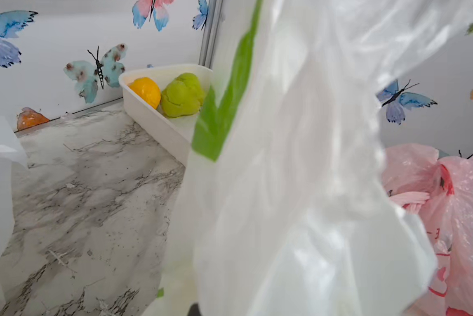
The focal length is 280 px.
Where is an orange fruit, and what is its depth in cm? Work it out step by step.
Position in the image: (146, 91)
Edge pixels: (135, 79), (160, 101)
Span in pixels = √((160 − 135)² + (101 − 79)²) = 33 px
Actual span ≈ 6.3 cm
Depth = focal length × actual span / span in pixels = 280 × 6.3 / 33 = 53.5 cm
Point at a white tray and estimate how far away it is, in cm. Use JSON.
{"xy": [156, 121], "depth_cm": 48.7}
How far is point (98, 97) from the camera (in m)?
0.615
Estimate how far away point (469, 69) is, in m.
0.557
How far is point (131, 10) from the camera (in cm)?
59.2
